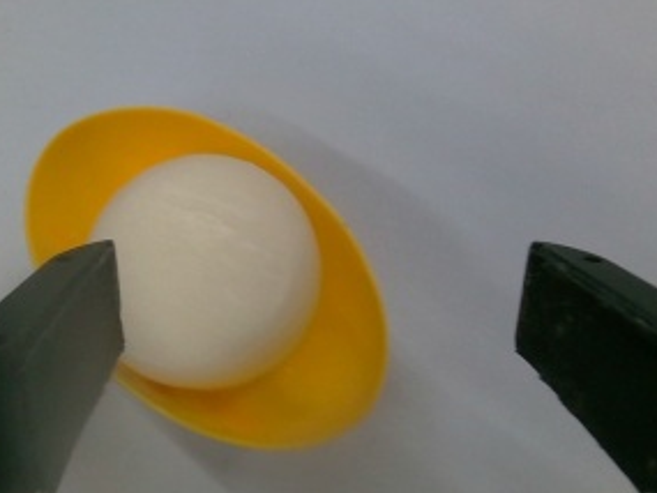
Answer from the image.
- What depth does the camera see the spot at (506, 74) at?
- I'd say 22.0 cm.
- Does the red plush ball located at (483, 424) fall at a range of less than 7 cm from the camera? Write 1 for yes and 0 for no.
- There isn't a red plush ball in this view.
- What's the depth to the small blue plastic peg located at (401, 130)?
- I can't answer that: there isn't a small blue plastic peg in the photo.
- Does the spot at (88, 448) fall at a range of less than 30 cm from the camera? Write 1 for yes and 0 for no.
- 1
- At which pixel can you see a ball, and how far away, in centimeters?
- (208, 284), 14.3 cm
